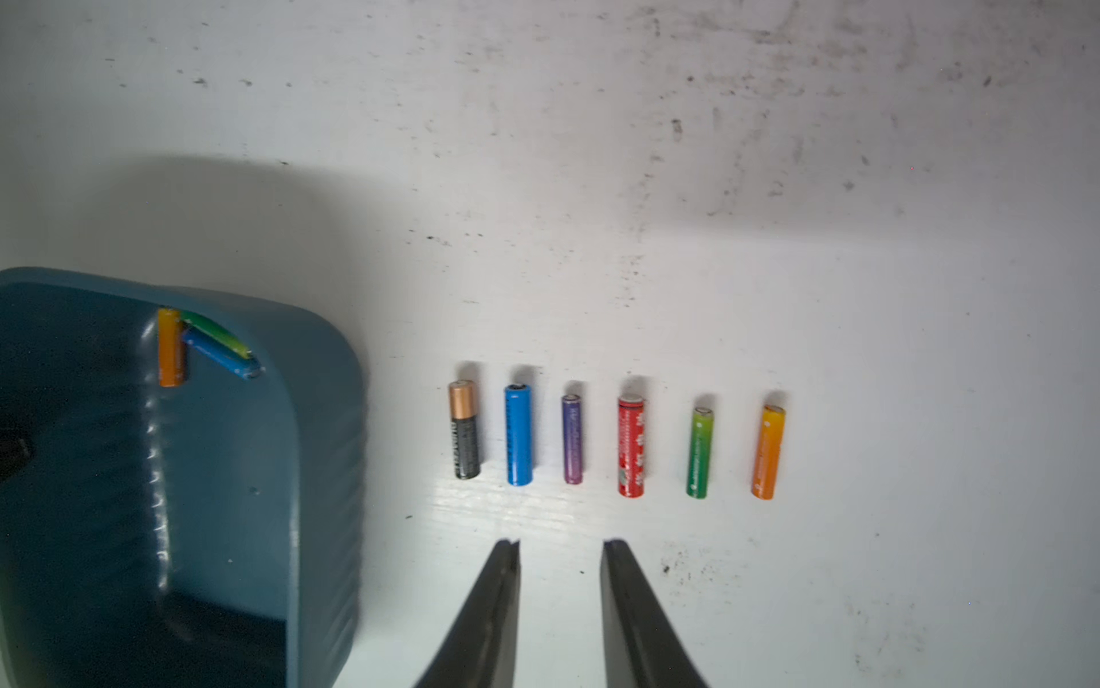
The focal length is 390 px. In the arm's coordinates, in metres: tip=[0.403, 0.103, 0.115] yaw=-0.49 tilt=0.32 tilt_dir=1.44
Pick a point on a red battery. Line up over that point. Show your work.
Red battery: at (632, 405)
Spot straight below the gripper: (575, 415)
Gap right in the picture ≈ 0.028 m
Gap up in the picture ≈ 0.007 m
Picture right, in the arm's axes = (cos(yaw), sin(yaw)) = (cos(-0.49), sin(-0.49)) = (0.882, -0.471)
Picture up, in the arm's axes = (-sin(yaw), cos(yaw)) = (0.471, 0.882)
Move = gap right × picture right + gap up × picture up = 0.028 × (0.882, -0.471) + 0.007 × (0.471, 0.882) = (0.028, -0.007) m
New position = tip + move = (0.403, 0.103) + (0.028, -0.007) = (0.431, 0.096) m
Distance to move = √(0.028² + (-0.007)²) = 0.029 m
Lined up before moving (within 0.02 m)? 0.029 ≥ 0.02, so no
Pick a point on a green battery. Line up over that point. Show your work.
Green battery: at (704, 417)
Spot straight below the gripper: (575, 415)
Gap right in the picture ≈ 0.063 m
Gap up in the picture ≈ 0.002 m
Picture right, in the arm's axes = (cos(yaw), sin(yaw)) = (cos(-0.49), sin(-0.49)) = (0.882, -0.471)
Picture up, in the arm's axes = (-sin(yaw), cos(yaw)) = (0.471, 0.882)
Move = gap right × picture right + gap up × picture up = 0.063 × (0.882, -0.471) + 0.002 × (0.471, 0.882) = (0.057, -0.028) m
New position = tip + move = (0.403, 0.103) + (0.057, -0.028) = (0.460, 0.075) m
Distance to move = √(0.057² + (-0.028)²) = 0.064 m
Lined up before moving (within 0.02 m)? 0.064 ≥ 0.02, so no
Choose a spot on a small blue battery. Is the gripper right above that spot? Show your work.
Small blue battery: at (517, 393)
Spot straight below the gripper: (575, 415)
Gap right in the picture ≈ -0.028 m
Gap up in the picture ≈ 0.011 m
Picture right, in the arm's axes = (cos(yaw), sin(yaw)) = (cos(-0.49), sin(-0.49)) = (0.882, -0.471)
Picture up, in the arm's axes = (-sin(yaw), cos(yaw)) = (0.471, 0.882)
Move = gap right × picture right + gap up × picture up = -0.028 × (0.882, -0.471) + 0.011 × (0.471, 0.882) = (-0.020, 0.023) m
New position = tip + move = (0.403, 0.103) + (-0.020, 0.023) = (0.383, 0.126) m
Distance to move = √((-0.020)² + 0.023²) = 0.030 m
Lined up (within 0.02 m)? 0.030 ≥ 0.02, so no
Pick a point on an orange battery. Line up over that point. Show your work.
Orange battery: at (773, 419)
Spot straight below the gripper: (575, 415)
Gap right in the picture ≈ 0.094 m
Gap up in the picture ≈ 0.002 m
Picture right, in the arm's axes = (cos(yaw), sin(yaw)) = (cos(-0.49), sin(-0.49)) = (0.882, -0.471)
Picture up, in the arm's axes = (-sin(yaw), cos(yaw)) = (0.471, 0.882)
Move = gap right × picture right + gap up × picture up = 0.094 × (0.882, -0.471) + 0.002 × (0.471, 0.882) = (0.084, -0.043) m
New position = tip + move = (0.403, 0.103) + (0.084, -0.043) = (0.487, 0.060) m
Distance to move = √(0.084² + (-0.043)²) = 0.094 m
Lined up before moving (within 0.02 m)? 0.094 ≥ 0.02, so no
